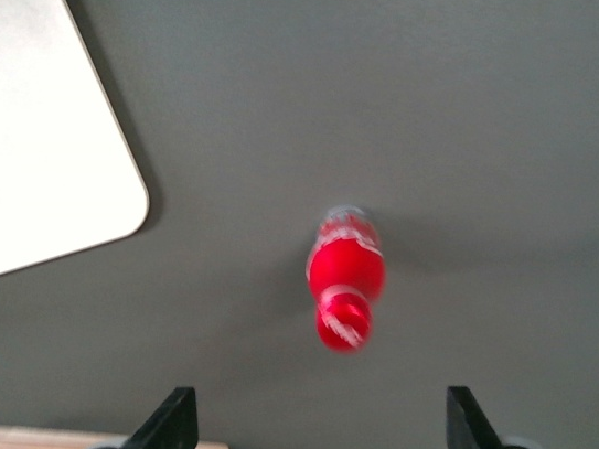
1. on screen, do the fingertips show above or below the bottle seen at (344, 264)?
The fingertips appear below the bottle seen at (344, 264) in the photo.
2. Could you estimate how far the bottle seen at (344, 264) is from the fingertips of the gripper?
The distance separating the bottle seen at (344, 264) from the fingertips is 4.3 in.
